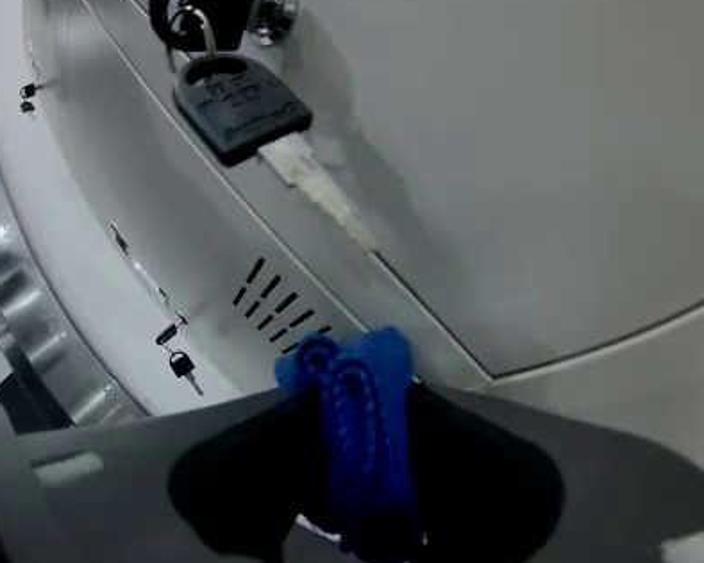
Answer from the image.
Query: How far from the camera would you say the cloth is? Reply in plain English. If it isn't there, say "can't see it".
Result: The distance from the camera to the cloth is 98 mm.
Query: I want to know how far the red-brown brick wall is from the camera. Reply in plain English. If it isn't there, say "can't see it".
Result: can't see it
